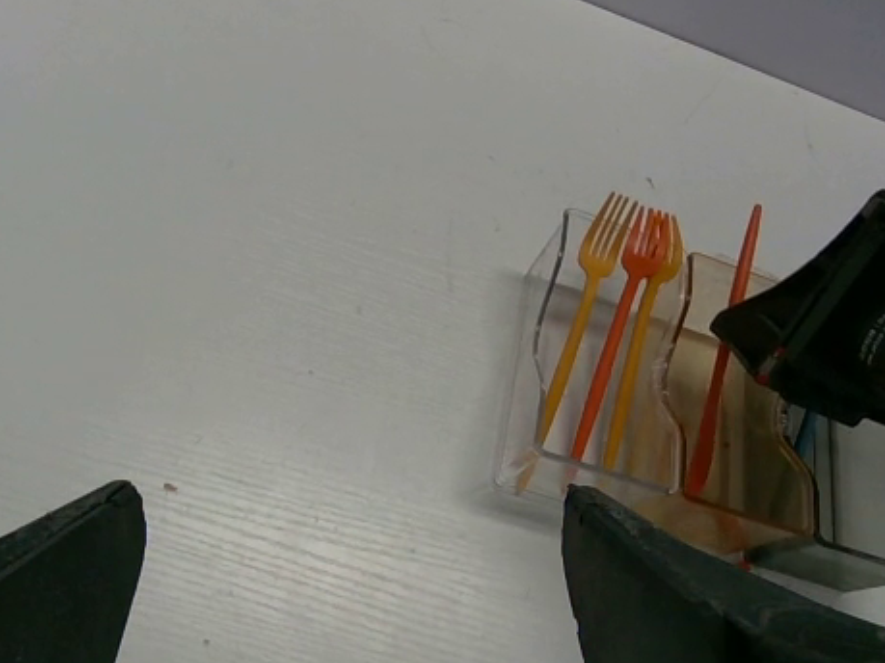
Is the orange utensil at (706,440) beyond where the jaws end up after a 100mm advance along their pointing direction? yes
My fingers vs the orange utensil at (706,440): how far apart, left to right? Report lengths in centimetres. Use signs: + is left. -20.4
